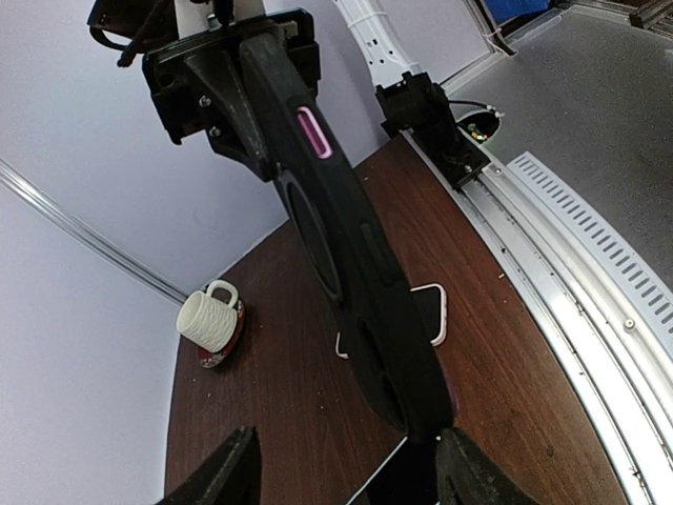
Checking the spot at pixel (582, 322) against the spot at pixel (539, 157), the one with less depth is the spot at pixel (582, 322).
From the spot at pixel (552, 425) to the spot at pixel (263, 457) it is 375 millimetres.
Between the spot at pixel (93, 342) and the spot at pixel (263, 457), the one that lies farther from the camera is the spot at pixel (93, 342).
